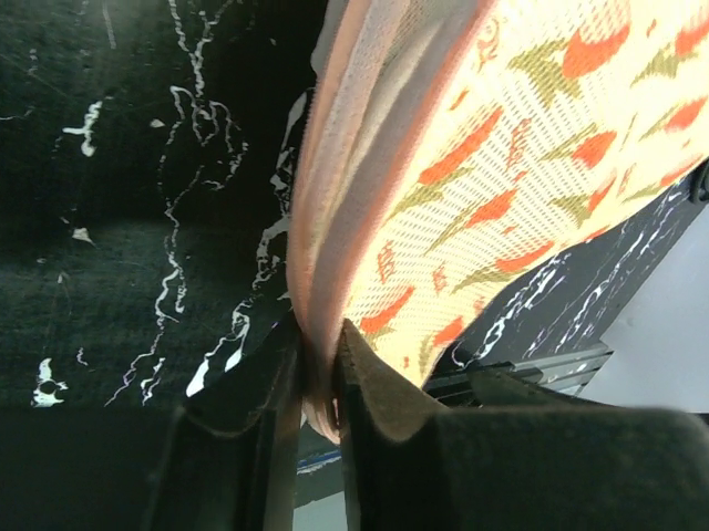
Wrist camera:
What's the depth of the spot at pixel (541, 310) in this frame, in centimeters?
42.3 centimeters
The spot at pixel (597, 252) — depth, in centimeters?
42.0 centimeters
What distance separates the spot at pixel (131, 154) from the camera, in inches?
5.6 inches
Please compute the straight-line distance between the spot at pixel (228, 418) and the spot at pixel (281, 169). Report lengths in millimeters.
124 millimeters
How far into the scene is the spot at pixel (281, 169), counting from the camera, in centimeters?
17.9 centimeters
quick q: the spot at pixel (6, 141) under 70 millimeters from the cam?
no
